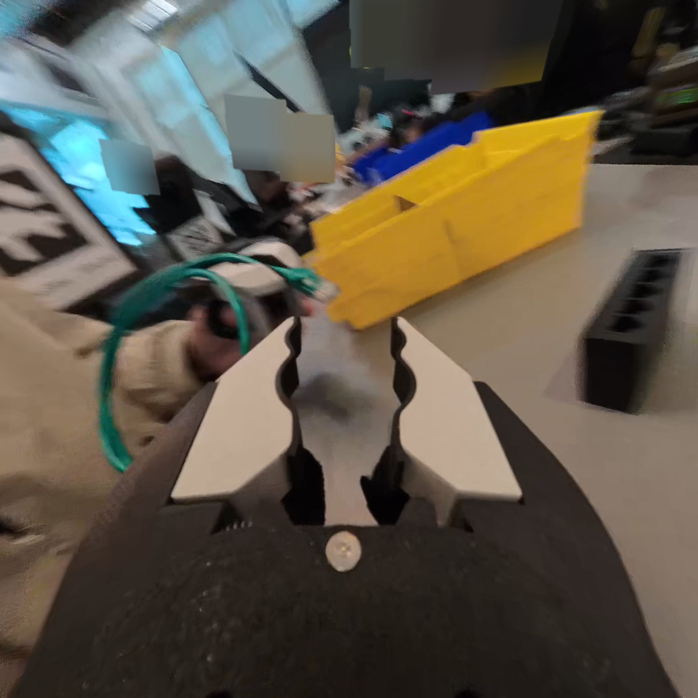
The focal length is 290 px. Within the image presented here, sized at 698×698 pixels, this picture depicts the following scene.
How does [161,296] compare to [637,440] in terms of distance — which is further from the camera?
[161,296]

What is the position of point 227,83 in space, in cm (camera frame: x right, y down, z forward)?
(-167.6, -364.9, 402.4)

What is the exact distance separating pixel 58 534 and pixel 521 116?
4.186 ft

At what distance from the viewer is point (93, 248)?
57.6cm

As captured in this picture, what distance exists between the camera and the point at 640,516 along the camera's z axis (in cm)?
13.0

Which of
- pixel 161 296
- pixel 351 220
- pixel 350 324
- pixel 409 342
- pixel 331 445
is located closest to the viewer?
pixel 409 342

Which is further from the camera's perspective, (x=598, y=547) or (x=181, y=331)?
(x=181, y=331)

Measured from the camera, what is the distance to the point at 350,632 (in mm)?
41

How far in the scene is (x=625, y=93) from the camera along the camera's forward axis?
1.608ft

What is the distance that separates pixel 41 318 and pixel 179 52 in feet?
18.09

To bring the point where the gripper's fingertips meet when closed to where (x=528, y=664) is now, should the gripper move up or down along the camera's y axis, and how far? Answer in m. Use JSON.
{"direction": "down", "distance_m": 0.057}

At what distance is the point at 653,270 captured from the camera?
163 millimetres

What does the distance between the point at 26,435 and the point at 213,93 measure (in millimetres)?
5517

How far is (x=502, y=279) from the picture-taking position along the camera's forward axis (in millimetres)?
307

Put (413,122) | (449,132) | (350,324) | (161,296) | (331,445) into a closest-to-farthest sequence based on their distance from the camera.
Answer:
(161,296) → (331,445) → (350,324) → (449,132) → (413,122)

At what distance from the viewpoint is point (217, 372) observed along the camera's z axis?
0.30 m

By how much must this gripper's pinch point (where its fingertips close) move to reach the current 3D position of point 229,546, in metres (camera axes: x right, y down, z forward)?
(-0.020, 0.049, -0.102)

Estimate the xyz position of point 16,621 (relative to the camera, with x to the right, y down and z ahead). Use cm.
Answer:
(-22.7, 18.6, 20.0)

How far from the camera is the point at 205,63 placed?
389.7 centimetres

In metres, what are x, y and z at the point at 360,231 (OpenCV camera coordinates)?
(0.019, -0.189, 0.472)

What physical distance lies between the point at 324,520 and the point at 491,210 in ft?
1.02

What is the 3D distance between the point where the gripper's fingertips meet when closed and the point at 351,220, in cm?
36.6

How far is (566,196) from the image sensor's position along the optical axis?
0.29m

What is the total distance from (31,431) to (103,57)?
5.64 metres

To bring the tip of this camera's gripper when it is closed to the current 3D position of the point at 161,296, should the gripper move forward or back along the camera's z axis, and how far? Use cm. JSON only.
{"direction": "forward", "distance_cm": 4.7}

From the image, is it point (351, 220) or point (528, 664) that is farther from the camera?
point (351, 220)

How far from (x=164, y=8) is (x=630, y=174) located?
4.83m
